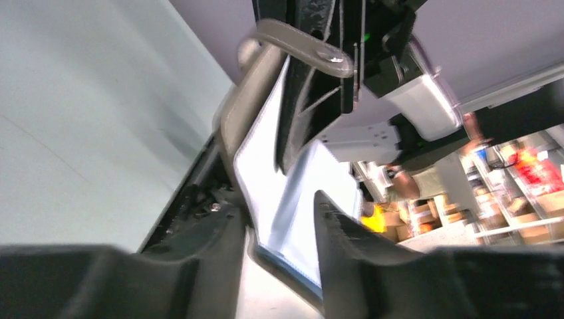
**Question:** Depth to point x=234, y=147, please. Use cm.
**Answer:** 11.0

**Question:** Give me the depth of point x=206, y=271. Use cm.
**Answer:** 6.5

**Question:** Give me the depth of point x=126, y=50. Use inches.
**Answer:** 18.4

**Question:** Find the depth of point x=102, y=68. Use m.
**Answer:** 0.418

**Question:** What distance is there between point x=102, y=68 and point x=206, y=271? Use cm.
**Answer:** 46.3

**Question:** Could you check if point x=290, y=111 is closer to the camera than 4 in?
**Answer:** No

